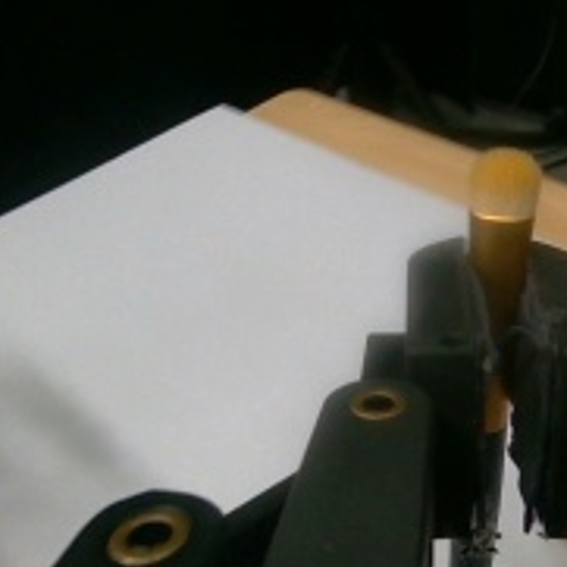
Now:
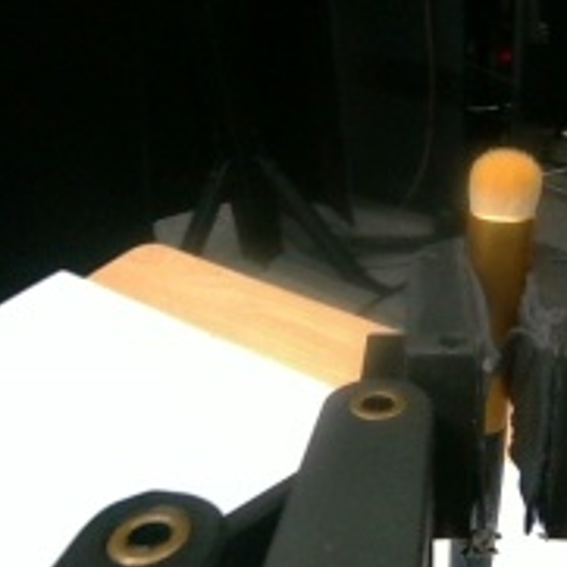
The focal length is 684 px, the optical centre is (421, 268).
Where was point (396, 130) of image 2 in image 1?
[518, 19]
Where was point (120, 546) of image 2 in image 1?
on the gripper
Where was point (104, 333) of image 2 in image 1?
[266, 159]
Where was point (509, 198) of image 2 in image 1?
moved
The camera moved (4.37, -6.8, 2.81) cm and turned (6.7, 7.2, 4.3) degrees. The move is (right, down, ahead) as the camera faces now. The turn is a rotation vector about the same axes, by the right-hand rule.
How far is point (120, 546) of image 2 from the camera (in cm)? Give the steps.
In image 1: it moves with the camera, so can't triangulate
Depth by eye ≈ 5.4 cm
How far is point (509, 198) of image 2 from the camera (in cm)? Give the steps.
In image 1: it moved, so can't triangulate
Depth by eye ≈ 9.1 cm
